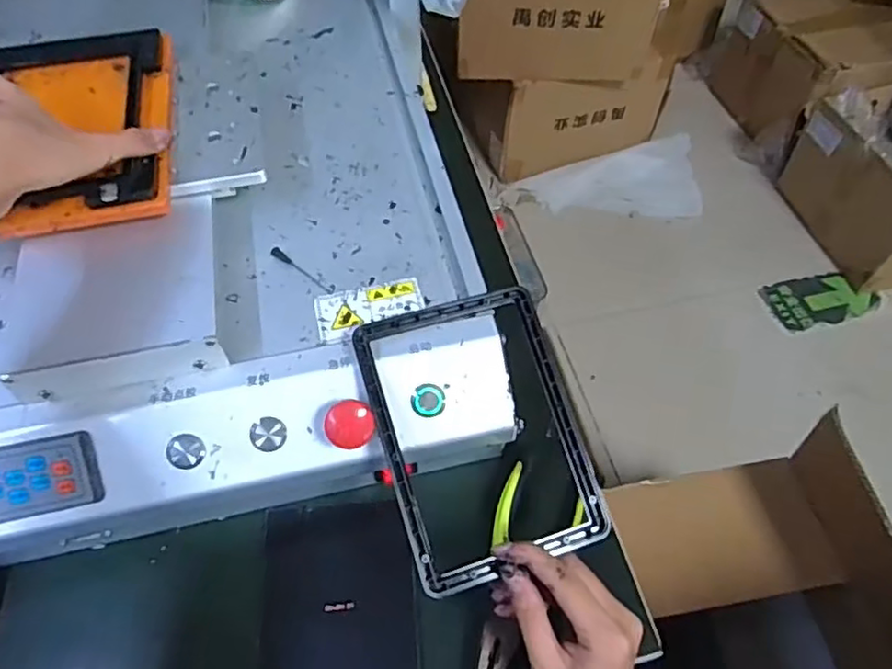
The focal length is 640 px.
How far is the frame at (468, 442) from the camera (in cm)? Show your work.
Endpoints: (412, 311), (492, 581)
Real size ≈ 17.4 cm
Size in pixels = √((492 − 412)² + (581 − 311)²) = 282 px
Depth = focal length × real size ÷ size in pixels = 640 × 17.4 ÷ 282 = 39.5 cm
